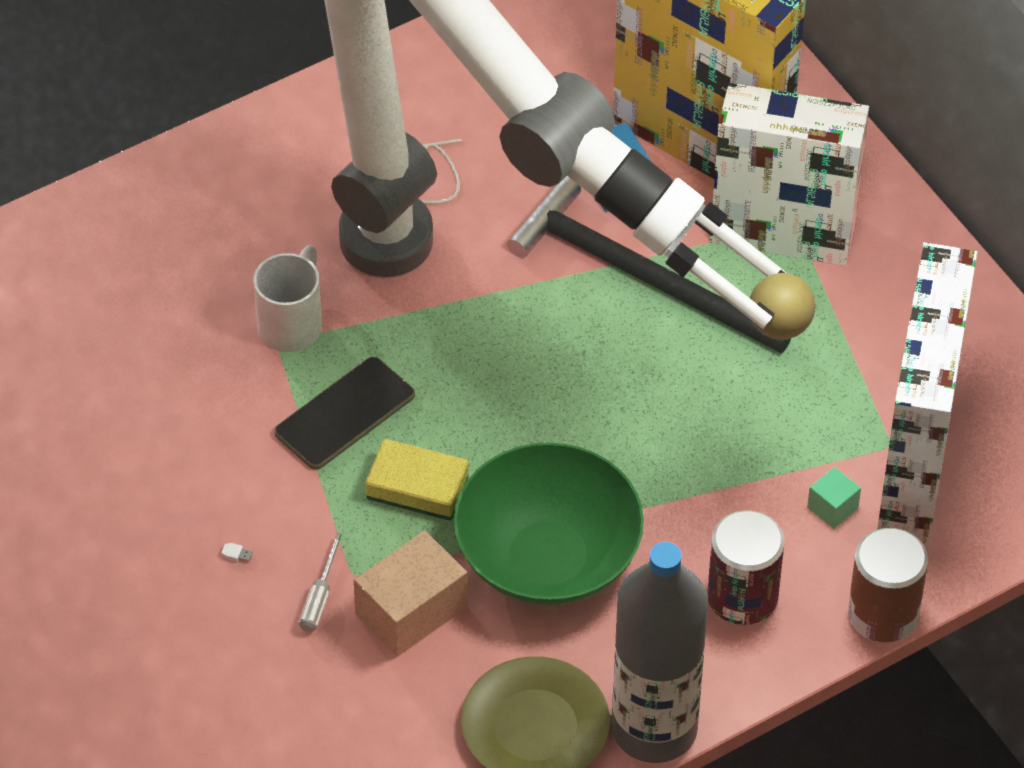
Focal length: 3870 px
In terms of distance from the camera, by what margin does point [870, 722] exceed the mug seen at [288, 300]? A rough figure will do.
Close to 0.6 meters.
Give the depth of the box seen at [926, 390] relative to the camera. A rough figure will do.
Somewhere near 3.9 meters.
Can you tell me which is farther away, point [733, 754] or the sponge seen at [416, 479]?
Point [733, 754] is further away.
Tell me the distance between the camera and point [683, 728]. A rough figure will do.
Depth: 3.9 meters.
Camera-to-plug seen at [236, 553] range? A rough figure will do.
Roughly 4.0 meters from the viewpoint.
